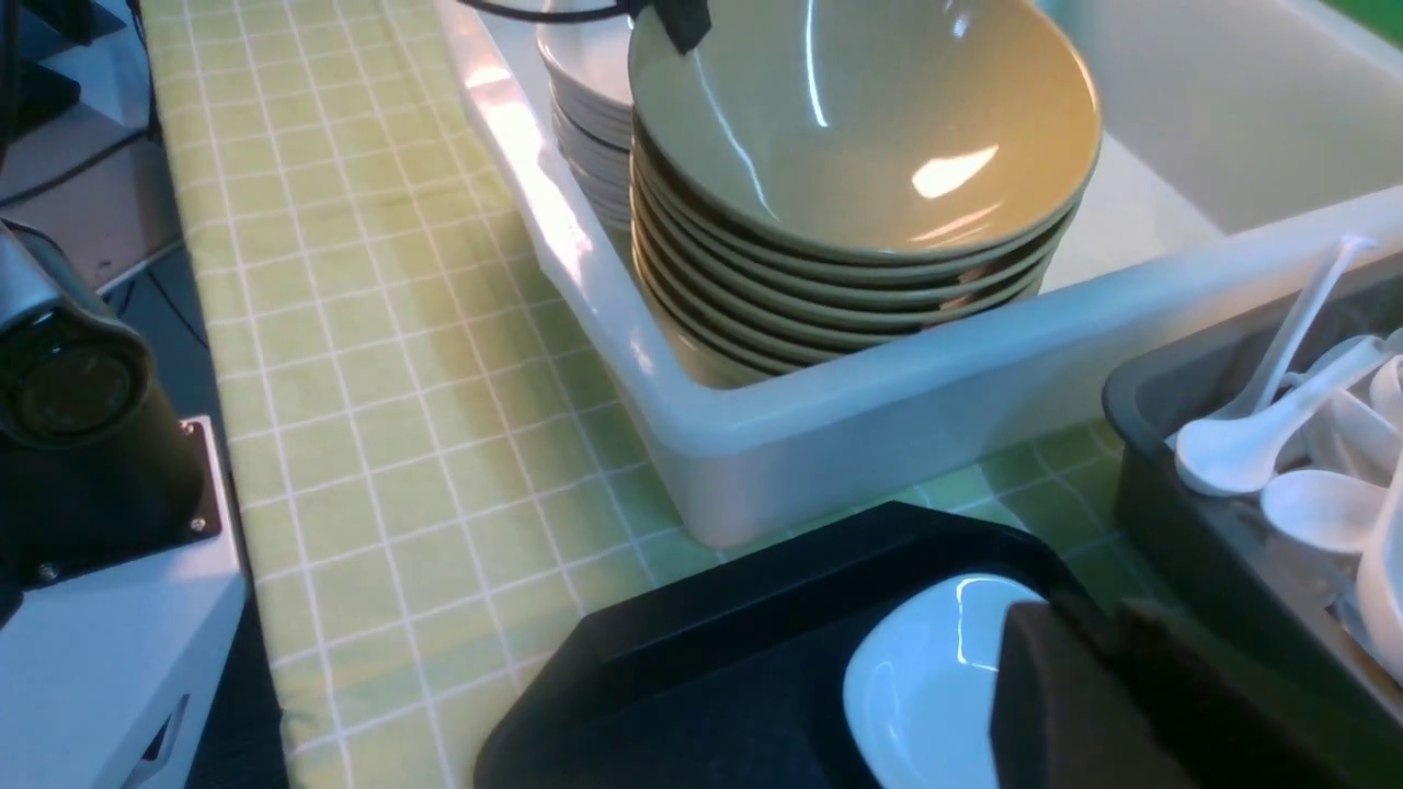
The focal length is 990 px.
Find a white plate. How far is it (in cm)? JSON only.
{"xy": [923, 666], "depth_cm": 48.3}
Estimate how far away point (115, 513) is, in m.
0.468
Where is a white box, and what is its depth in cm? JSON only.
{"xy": [1250, 86], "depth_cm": 67.1}
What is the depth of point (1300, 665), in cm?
42.7
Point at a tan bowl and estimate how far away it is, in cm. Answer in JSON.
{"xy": [883, 129], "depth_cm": 53.3}
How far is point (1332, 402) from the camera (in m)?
0.472
